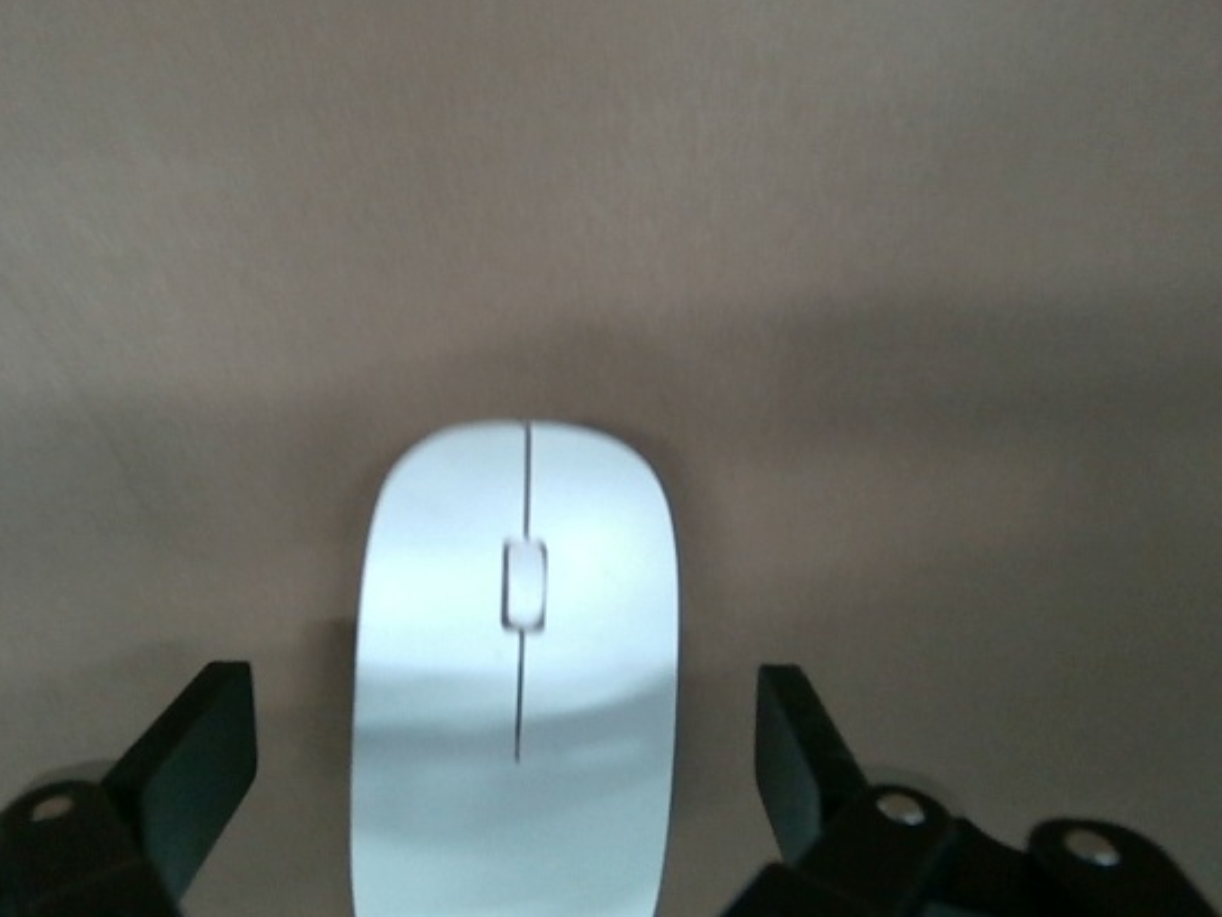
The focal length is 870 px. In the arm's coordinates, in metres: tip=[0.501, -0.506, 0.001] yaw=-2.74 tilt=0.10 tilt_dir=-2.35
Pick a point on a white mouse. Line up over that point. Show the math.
White mouse: at (513, 674)
Spot straight below the gripper: (505, 718)
Offset right in the image: about 0.002 m
Offset up in the image: about 0.014 m
Image right, in the arm's axes = (cos(yaw), sin(yaw)) = (cos(-2.74), sin(-2.74)) = (-0.920, -0.391)
Image up, in the arm's axes = (-sin(yaw), cos(yaw)) = (0.391, -0.920)
Move = offset right * image right + offset up * image up = 0.002 * (-0.920, -0.391) + 0.014 * (0.391, -0.920) = (0.004, -0.014) m
Goal = tip + move = (0.501, -0.506) + (0.004, -0.014) = (0.505, -0.520) m
Length of the move = sqrt(0.004^2 + (-0.014)^2) = 0.015 m
Lined up before the move (within 0.02 m)? 0.015 < 0.02, so yes
